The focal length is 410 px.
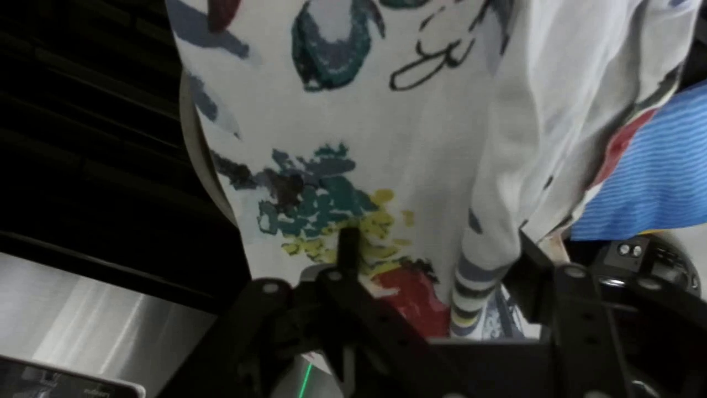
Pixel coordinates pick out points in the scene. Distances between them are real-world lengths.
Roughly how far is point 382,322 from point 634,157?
27.5cm

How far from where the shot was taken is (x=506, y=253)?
0.432 ft

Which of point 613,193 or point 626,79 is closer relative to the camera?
point 626,79

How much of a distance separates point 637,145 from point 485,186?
215 millimetres

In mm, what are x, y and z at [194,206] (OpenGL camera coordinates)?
(-136, -4, -341)

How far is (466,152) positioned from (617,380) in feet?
0.236

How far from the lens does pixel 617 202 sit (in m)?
0.325

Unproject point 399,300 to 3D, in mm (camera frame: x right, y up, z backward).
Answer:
(18, -41, -168)

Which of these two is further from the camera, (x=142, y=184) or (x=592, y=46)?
(x=142, y=184)

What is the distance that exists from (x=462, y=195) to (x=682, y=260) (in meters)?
0.374

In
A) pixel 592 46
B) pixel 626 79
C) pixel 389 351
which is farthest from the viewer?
pixel 626 79

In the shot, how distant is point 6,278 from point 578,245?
0.456 m

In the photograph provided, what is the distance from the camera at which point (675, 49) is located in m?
0.144

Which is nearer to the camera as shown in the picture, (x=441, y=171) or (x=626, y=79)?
(x=441, y=171)

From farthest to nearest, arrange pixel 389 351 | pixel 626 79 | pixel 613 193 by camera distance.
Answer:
pixel 613 193 → pixel 626 79 → pixel 389 351

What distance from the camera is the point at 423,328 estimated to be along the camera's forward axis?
6.73 inches

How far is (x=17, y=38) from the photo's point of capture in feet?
0.892

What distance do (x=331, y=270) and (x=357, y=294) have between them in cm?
1.8

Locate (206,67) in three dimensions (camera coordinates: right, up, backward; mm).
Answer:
(-51, 46, -138)

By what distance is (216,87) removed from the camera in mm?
142

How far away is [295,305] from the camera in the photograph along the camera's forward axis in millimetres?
115

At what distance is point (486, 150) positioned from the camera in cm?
12.1

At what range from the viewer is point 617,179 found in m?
0.302
